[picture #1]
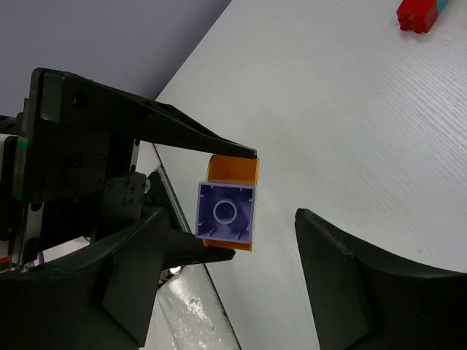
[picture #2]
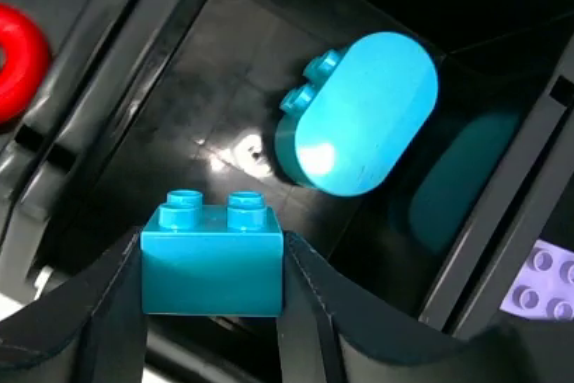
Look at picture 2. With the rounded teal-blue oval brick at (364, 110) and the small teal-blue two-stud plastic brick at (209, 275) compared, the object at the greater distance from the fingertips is the rounded teal-blue oval brick.
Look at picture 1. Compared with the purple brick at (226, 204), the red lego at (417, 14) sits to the right in the photo.
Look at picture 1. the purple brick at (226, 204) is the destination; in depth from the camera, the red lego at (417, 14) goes closer
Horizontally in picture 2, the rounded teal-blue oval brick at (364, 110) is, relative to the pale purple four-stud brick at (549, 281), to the left.
